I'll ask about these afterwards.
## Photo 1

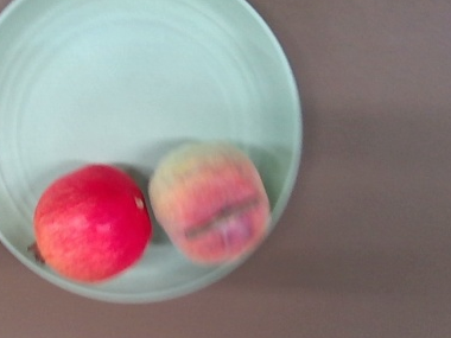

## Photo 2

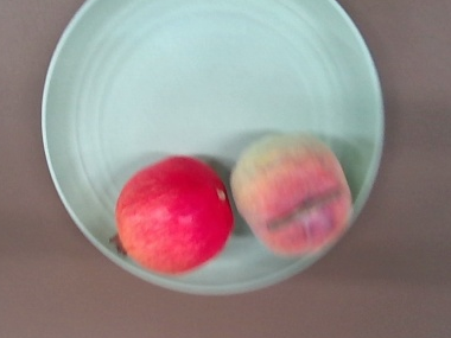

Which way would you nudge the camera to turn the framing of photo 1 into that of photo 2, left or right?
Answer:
left
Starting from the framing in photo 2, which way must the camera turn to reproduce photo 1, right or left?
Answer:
right
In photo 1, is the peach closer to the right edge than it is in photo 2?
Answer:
no
